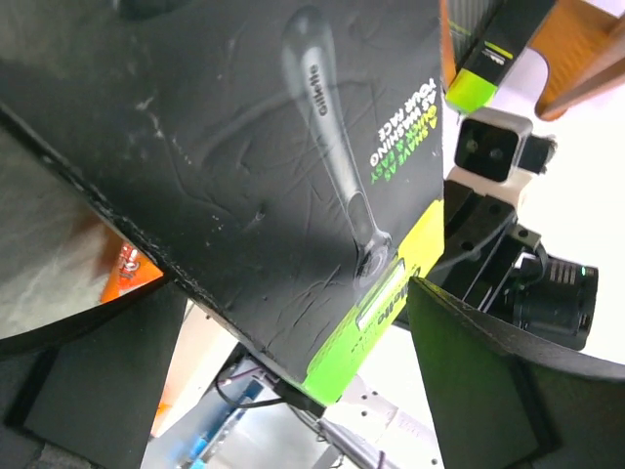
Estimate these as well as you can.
please estimate depth for the spot at <378, 249>
1) 28.4 centimeters 2) 14.4 centimeters
Answer: 2
Calculate the distance from the spot at <44, 438> to the spot at <104, 106>.
1) 10.8 centimeters 2) 6.3 centimeters 3) 3.6 centimeters 4) 2.1 centimeters
Answer: 2
Not the pixel distance, the real one: how far is the spot at <378, 249> from the spot at <107, 190>?
1) 9.8 centimeters 2) 6.4 centimeters
Answer: 1
Give me the direct distance from the spot at <157, 124> to the spot at <552, 195>.
1) 145.4 centimeters 2) 75.4 centimeters
Answer: 2
Camera-to-spot at <107, 190> range?
1) 3.8 centimeters 2) 2.1 centimeters 3) 7.0 centimeters
Answer: 3
What depth would a depth sensor at the camera report for the spot at <552, 195>?
1) 15.3 centimeters 2) 67.0 centimeters 3) 32.1 centimeters
Answer: 2
The spot at <44, 438> closer than 3.1 centimeters to the lens?
1) Yes 2) No
Answer: 2
